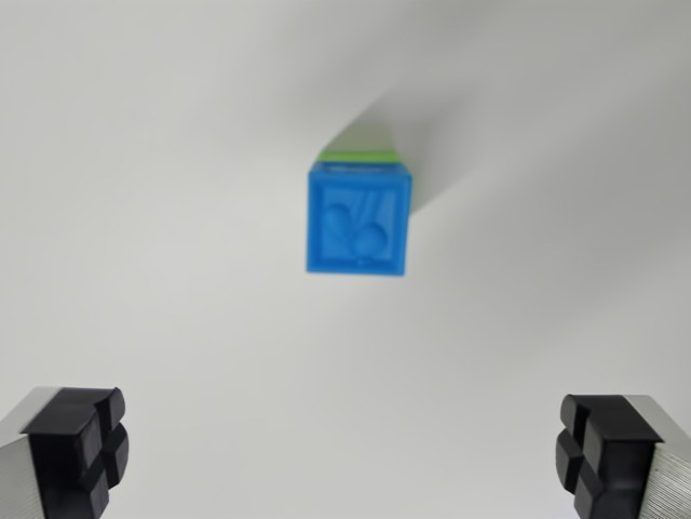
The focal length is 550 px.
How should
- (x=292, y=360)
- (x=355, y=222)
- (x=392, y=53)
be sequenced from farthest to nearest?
(x=292, y=360) > (x=392, y=53) > (x=355, y=222)

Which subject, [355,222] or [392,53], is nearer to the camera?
[355,222]

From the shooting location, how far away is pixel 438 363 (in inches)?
16.76

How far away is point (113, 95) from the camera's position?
1.207 feet

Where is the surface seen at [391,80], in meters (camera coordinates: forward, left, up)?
(0.363, -0.025, 0.120)

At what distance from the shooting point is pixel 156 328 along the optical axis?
16.49 inches

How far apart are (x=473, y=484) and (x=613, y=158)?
281 mm

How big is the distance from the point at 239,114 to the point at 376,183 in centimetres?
14.1

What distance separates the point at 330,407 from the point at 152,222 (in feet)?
0.646

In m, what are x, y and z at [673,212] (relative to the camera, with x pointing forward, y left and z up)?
(0.388, -0.225, 0.034)

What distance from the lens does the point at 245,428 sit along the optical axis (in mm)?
445

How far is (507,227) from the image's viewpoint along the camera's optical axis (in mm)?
392

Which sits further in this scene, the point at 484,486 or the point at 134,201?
the point at 484,486

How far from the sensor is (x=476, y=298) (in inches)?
16.11

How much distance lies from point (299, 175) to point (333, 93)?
60mm

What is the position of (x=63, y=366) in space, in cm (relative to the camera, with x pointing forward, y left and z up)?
(43.0, 22.7, -8.2)

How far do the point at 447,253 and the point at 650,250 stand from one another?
14.5cm

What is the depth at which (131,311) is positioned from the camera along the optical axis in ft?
1.362

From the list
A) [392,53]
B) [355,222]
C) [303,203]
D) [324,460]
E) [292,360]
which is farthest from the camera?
[324,460]

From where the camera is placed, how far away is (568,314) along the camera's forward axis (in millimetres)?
412

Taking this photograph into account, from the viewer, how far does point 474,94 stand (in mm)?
365

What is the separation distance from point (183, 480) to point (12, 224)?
0.796ft

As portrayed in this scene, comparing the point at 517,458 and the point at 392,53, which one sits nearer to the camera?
the point at 392,53
